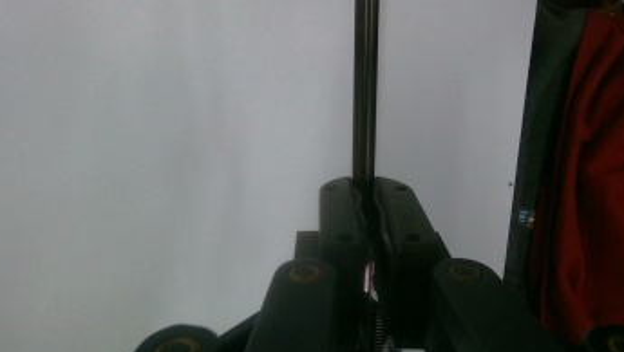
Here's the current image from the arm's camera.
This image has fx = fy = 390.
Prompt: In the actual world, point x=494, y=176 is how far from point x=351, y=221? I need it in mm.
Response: about 133 mm

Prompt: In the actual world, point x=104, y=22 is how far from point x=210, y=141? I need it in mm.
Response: about 72 mm

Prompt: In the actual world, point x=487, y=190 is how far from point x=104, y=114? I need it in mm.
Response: about 181 mm

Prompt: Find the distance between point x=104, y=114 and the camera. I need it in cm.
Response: about 17.4 cm

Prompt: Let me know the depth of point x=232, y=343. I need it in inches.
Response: about 2.5 in

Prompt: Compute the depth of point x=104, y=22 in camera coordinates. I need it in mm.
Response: about 180 mm

